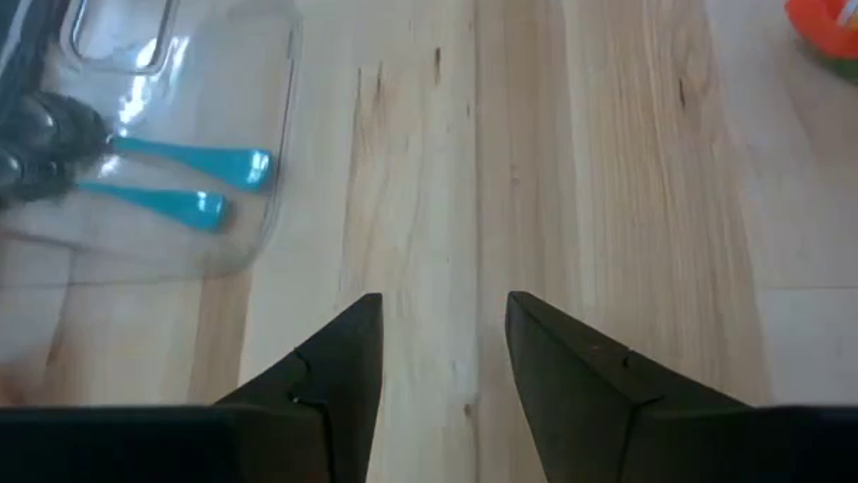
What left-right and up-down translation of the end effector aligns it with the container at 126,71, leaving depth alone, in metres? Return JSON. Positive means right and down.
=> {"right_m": -0.189, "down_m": -0.054}
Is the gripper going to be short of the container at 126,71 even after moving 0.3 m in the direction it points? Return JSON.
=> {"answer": false}
